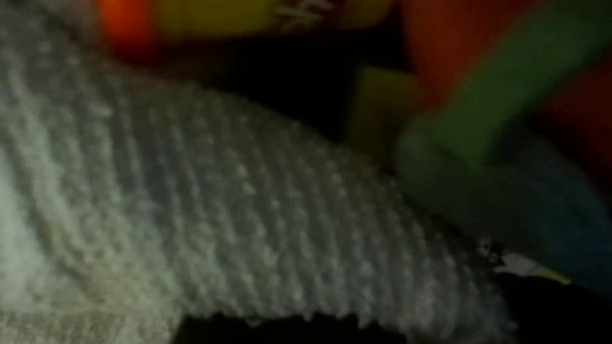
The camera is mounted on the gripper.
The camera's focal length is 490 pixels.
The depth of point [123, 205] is 0.087 m.
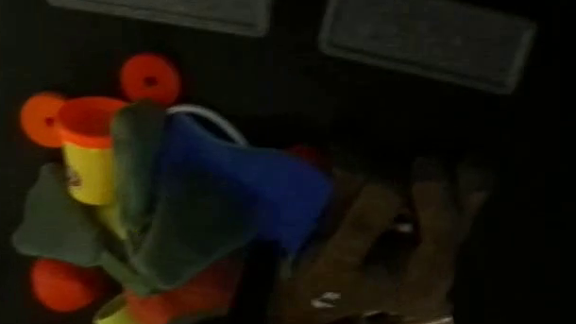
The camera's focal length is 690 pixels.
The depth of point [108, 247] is 0.430 m.
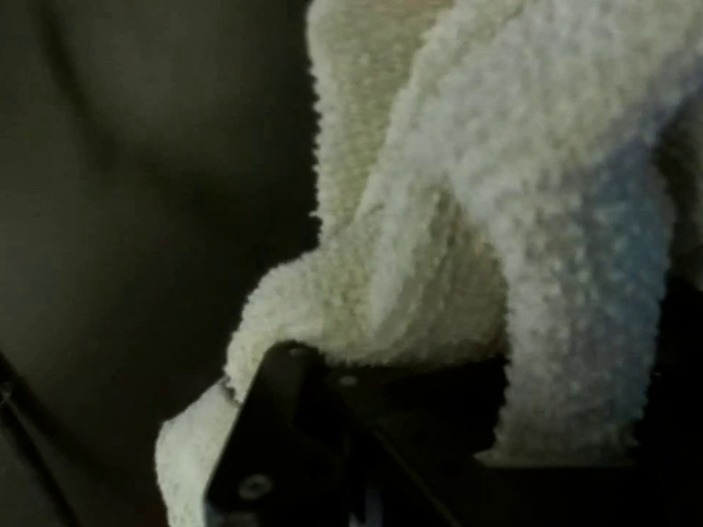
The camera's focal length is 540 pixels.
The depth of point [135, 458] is 0.250 m.
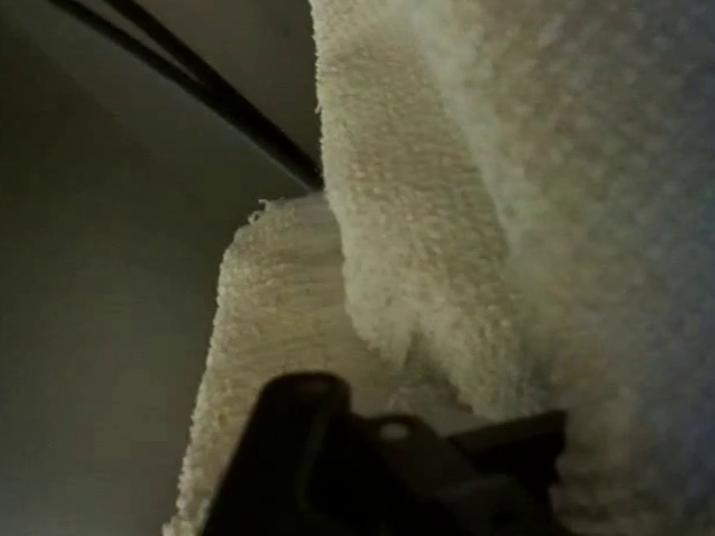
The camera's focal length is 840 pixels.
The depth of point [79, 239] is 0.475 m.
